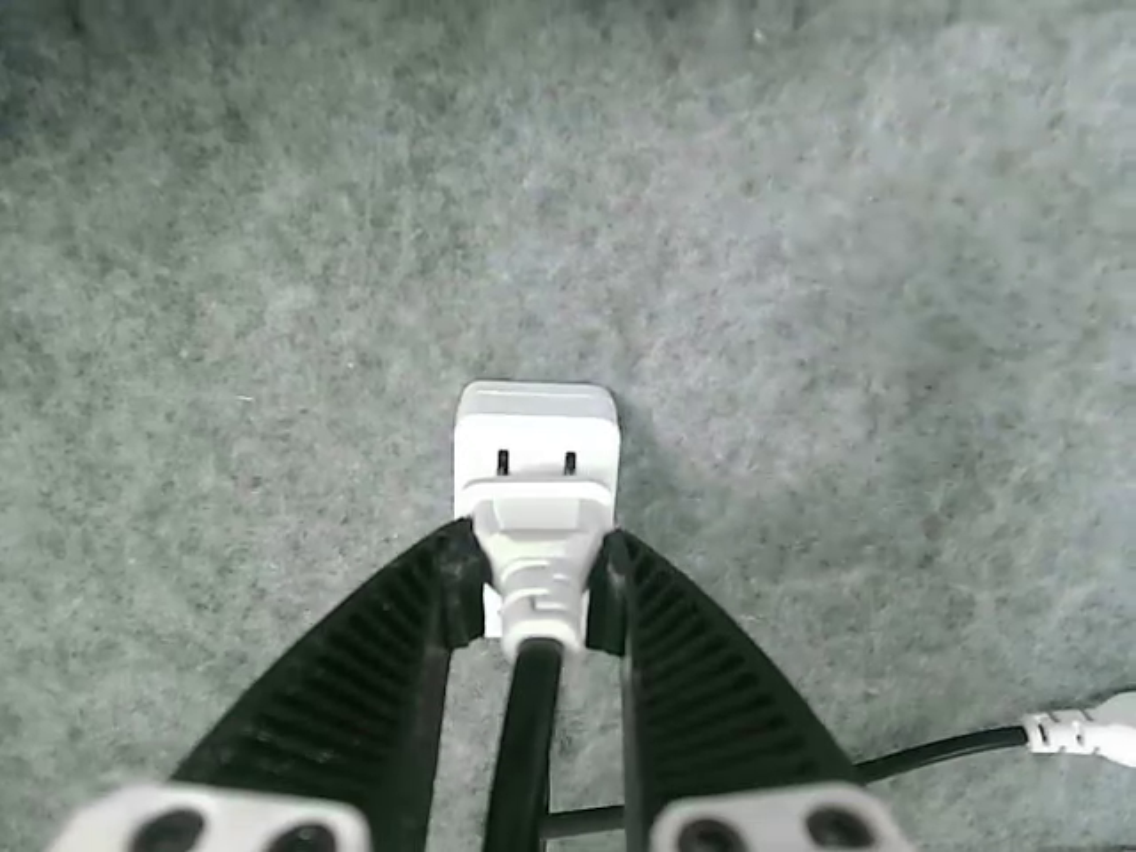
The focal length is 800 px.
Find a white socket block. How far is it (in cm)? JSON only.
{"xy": [535, 442], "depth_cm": 14.5}
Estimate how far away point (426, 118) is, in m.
0.146
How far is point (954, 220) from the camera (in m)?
0.166
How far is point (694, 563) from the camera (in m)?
0.189
